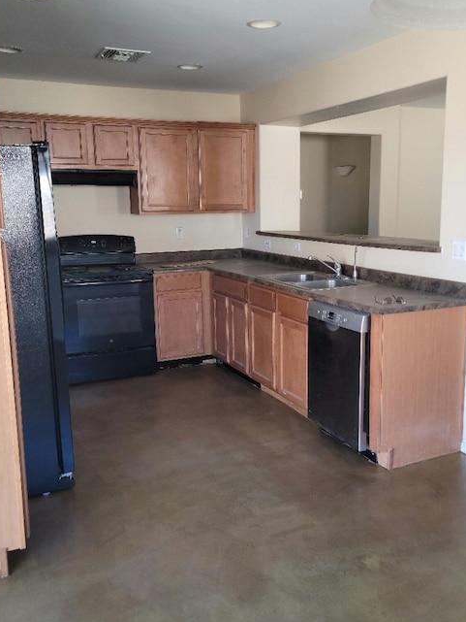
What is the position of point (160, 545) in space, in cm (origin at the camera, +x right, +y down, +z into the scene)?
(-31, 100, 251)

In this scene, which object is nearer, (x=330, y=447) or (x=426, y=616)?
(x=426, y=616)

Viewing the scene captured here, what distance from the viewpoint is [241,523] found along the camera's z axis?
2664mm

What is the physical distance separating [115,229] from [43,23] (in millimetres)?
2196

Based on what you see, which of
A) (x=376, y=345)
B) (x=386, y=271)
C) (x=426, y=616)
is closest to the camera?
(x=426, y=616)

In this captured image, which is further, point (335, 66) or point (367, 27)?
point (335, 66)

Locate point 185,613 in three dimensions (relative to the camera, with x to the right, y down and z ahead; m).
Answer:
(-0.17, 1.07, 2.08)

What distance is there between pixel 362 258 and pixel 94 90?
2.77 metres

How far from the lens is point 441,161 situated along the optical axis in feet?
22.2

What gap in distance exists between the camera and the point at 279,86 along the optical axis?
4.88 m

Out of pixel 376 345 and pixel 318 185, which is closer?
pixel 376 345

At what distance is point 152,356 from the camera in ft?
16.3

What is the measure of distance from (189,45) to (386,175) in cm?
328

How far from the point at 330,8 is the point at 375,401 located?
2.07 meters

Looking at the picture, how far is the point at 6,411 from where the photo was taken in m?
2.28

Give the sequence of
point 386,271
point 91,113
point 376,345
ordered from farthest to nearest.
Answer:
point 91,113, point 386,271, point 376,345

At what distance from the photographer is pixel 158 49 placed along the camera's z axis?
12.8 feet

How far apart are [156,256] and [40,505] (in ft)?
9.81

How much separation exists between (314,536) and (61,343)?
1.51 m

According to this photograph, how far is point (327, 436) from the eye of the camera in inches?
144

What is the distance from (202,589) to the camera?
2.21 m

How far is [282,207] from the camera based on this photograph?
217 inches

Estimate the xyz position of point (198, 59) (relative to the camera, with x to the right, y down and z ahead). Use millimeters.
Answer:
(-243, -1764, 4167)
